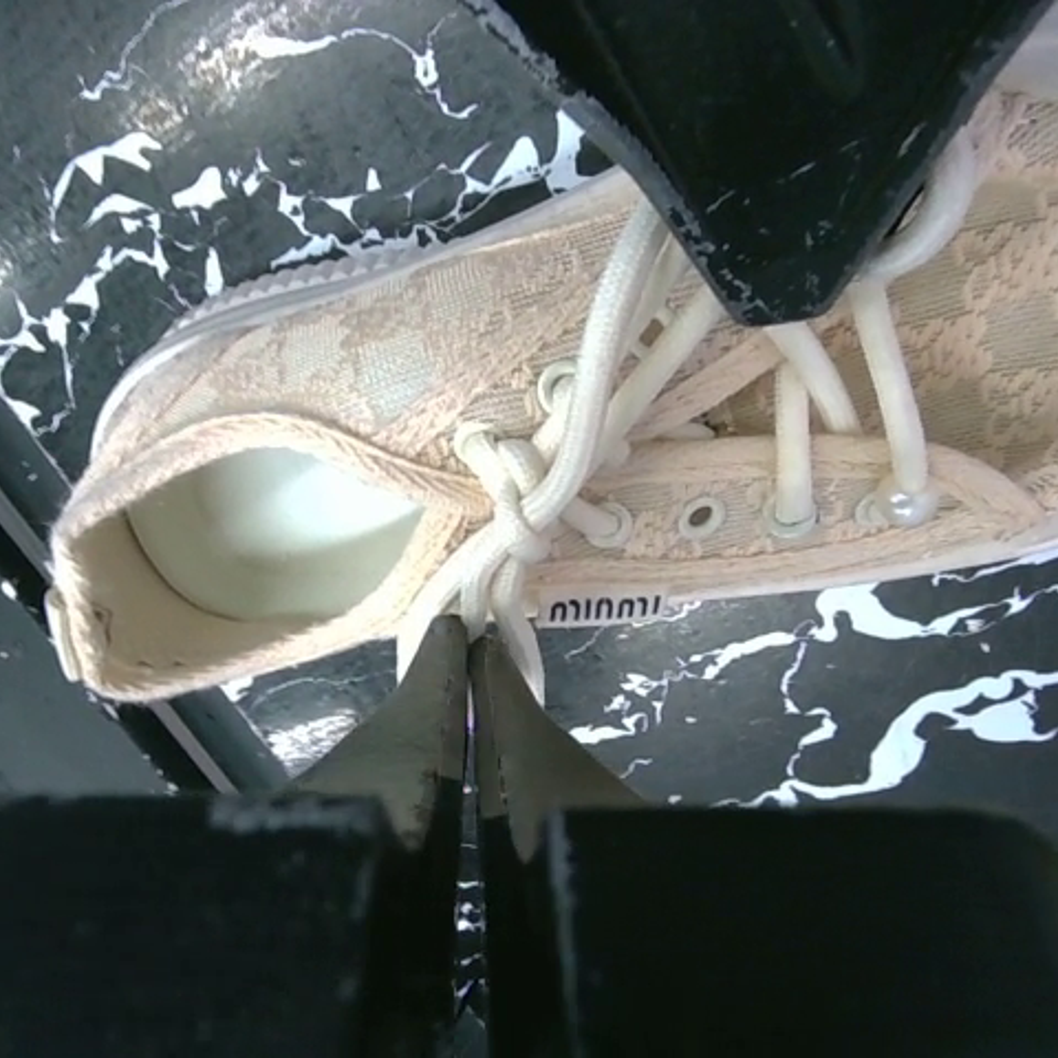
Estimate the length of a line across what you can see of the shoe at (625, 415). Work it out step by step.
Real span ≈ 7.3 cm
Endpoints: (564, 196), (678, 601)
Span in the image = sqrt((678 - 564)^2 + (601 - 196)^2) = 421 px
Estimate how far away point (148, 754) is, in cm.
28.8
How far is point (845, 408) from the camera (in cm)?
13.7
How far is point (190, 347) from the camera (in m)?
0.16
